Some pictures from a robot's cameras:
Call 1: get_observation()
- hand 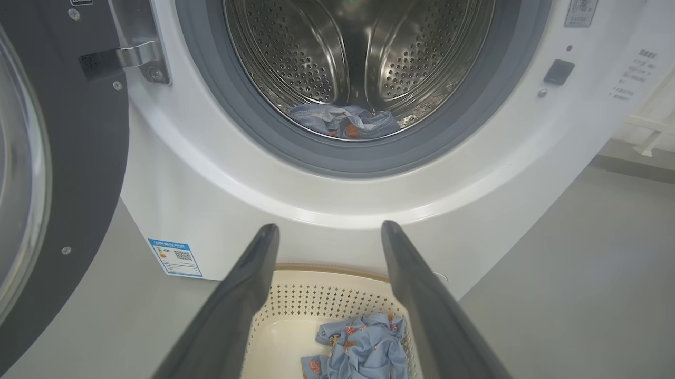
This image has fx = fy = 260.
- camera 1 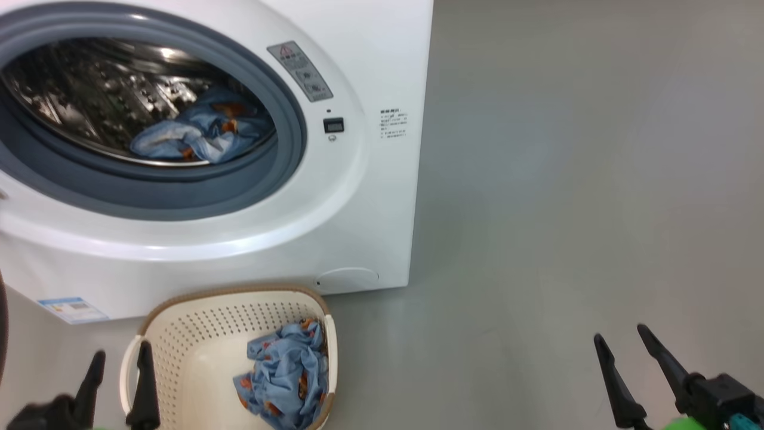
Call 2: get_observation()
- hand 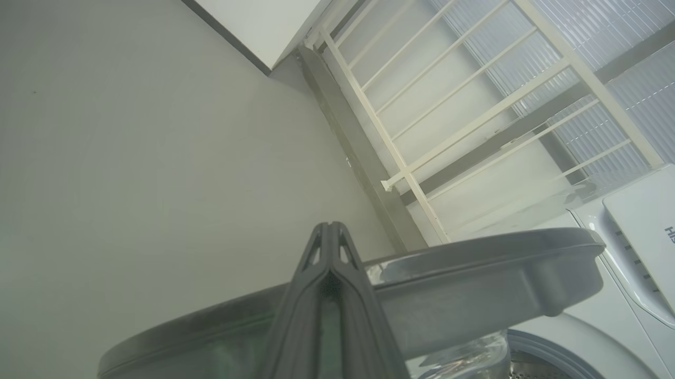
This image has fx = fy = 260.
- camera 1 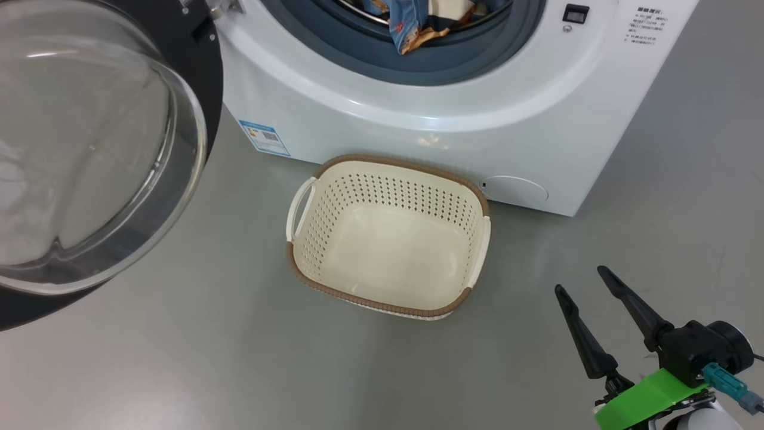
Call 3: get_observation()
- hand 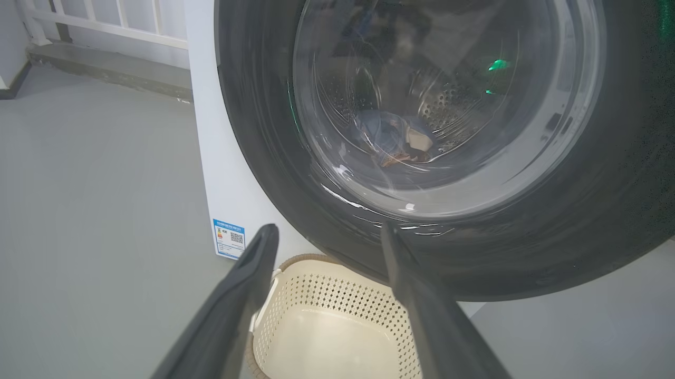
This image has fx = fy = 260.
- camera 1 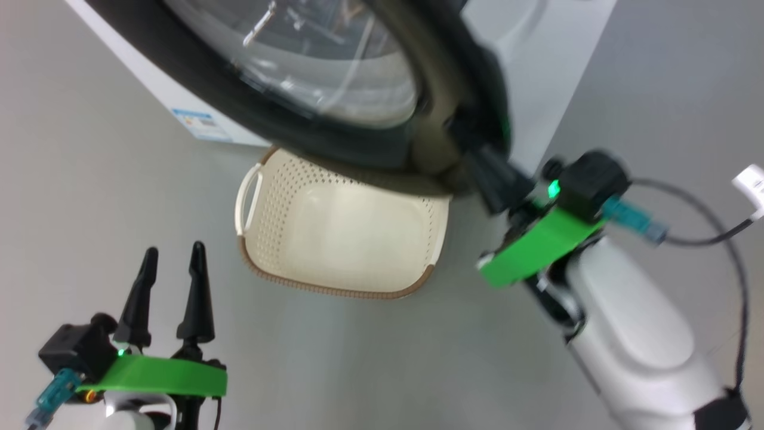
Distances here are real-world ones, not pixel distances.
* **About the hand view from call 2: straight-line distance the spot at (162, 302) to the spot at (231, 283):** 5.9in
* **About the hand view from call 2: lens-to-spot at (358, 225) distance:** 42.5in
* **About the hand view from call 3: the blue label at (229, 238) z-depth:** 20.0in
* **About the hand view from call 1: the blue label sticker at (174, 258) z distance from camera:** 16.6in
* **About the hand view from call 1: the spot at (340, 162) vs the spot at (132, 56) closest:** the spot at (132, 56)
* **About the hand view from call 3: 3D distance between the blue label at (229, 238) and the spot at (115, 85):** 39.7in
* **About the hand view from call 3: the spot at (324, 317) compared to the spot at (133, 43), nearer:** the spot at (324, 317)
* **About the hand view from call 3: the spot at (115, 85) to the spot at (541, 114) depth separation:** 27.7in
